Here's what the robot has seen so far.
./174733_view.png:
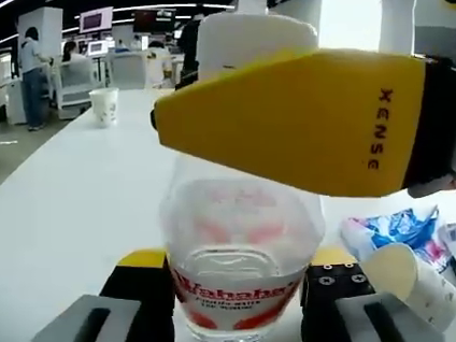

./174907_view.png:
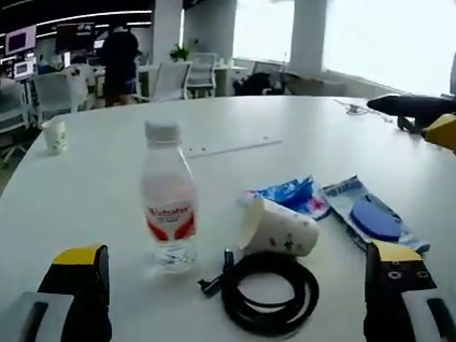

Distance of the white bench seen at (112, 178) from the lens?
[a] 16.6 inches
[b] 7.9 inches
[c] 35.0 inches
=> a
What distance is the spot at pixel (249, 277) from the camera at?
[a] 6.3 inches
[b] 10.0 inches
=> b
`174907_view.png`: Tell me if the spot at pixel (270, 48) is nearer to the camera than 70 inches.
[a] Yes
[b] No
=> b
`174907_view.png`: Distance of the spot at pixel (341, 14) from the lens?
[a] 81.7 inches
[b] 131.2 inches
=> a
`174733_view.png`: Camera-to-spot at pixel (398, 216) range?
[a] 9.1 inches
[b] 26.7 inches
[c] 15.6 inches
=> a
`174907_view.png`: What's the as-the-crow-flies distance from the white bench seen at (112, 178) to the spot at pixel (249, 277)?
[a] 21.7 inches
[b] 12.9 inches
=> b
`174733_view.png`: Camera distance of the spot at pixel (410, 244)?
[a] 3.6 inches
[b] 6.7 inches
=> b
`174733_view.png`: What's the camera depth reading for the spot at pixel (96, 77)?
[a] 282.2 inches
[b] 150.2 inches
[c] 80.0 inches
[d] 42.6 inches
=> c
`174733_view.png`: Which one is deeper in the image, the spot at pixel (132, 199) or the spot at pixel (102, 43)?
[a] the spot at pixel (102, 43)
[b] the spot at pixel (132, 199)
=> a
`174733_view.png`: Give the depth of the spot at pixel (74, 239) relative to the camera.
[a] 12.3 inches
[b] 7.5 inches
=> b
